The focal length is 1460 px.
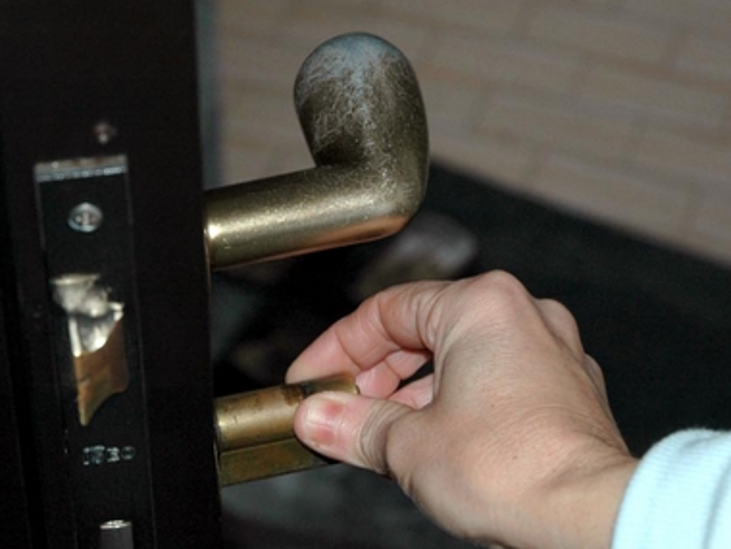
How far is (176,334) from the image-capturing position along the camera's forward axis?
45cm

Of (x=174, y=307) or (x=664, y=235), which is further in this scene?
(x=664, y=235)

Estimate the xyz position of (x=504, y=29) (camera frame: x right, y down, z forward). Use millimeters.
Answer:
(203, -356, 2123)

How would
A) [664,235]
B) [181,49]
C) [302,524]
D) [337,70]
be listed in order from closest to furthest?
[181,49]
[337,70]
[302,524]
[664,235]

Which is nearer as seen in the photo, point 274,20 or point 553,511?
point 553,511

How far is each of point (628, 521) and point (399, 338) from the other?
0.18 metres

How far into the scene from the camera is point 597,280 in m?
1.79

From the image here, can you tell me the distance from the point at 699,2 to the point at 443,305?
1.64 metres

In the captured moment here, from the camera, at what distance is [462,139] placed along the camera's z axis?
1.96 metres

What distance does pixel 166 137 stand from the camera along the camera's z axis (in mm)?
407

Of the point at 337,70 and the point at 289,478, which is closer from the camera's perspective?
the point at 337,70

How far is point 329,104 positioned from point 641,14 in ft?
5.70

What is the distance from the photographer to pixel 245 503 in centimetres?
155

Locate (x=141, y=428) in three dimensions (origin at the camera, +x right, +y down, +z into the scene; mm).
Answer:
(-72, 49, 468)

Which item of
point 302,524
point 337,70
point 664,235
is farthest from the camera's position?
point 664,235

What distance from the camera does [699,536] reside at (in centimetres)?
51

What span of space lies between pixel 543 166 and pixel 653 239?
18 centimetres

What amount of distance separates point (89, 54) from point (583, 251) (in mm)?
1488

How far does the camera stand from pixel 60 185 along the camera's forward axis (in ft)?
1.34

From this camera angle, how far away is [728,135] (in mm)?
1999

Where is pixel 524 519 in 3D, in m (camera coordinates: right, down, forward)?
(0.06, 0.10, 0.58)

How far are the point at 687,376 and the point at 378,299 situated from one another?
1.08 metres

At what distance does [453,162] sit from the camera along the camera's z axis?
192 centimetres
